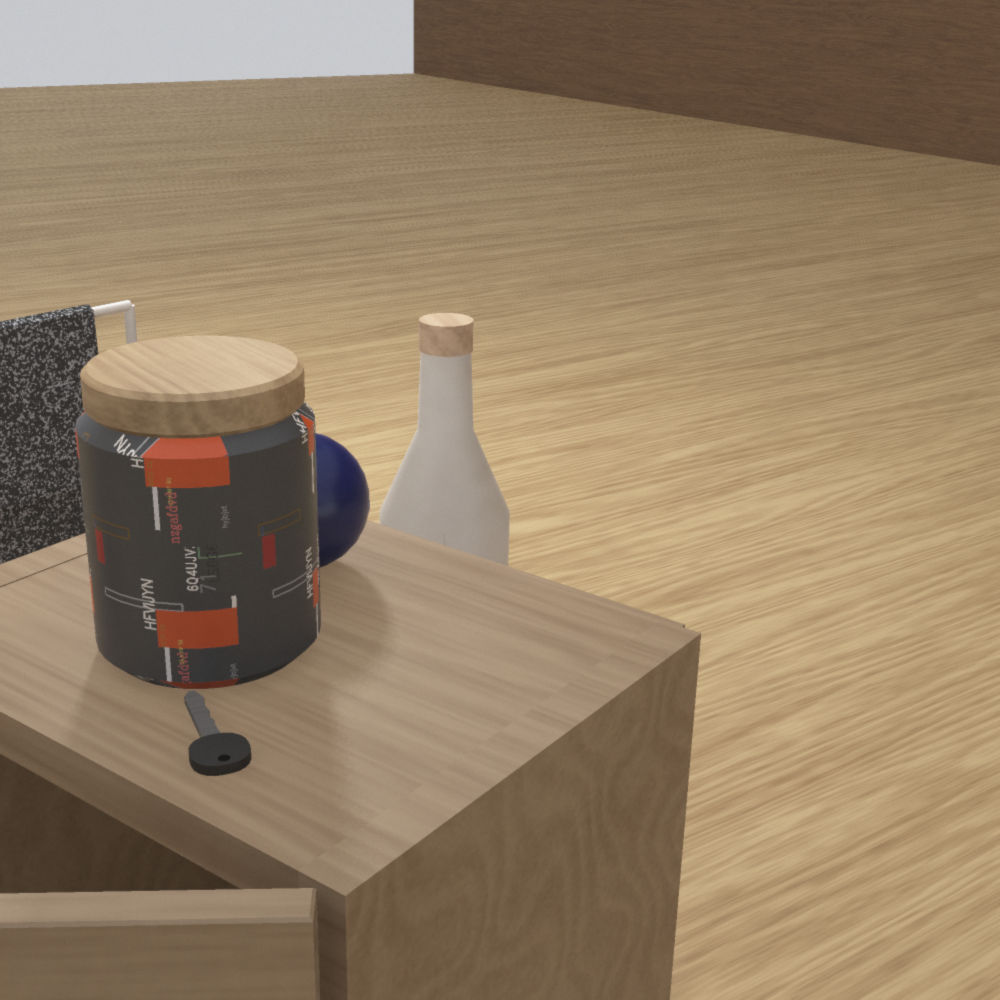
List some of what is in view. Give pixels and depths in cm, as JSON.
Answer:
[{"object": "jar", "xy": [200, 509], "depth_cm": 44.3}]

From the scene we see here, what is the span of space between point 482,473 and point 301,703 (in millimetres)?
330

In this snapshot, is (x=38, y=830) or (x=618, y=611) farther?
(x=38, y=830)

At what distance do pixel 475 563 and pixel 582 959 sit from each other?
16.4cm

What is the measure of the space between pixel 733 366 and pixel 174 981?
1482 millimetres

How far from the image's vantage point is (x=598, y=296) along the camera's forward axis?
2.11 meters

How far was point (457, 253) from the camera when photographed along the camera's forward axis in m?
2.38

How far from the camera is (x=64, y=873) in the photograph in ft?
2.00

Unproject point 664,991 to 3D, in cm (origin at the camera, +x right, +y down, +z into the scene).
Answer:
(6.9, 20.6, 57.8)

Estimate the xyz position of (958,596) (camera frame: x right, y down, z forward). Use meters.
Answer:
(0.381, 0.080, 1.145)

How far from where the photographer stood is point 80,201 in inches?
108.92

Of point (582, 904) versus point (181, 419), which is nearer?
point (181, 419)

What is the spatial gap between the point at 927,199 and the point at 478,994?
2.86 meters

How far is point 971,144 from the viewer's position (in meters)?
3.59

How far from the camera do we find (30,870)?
23.32 inches

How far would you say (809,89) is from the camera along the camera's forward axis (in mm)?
3997

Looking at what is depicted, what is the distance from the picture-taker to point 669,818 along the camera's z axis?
53.8 centimetres

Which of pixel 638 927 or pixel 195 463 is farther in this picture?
pixel 638 927
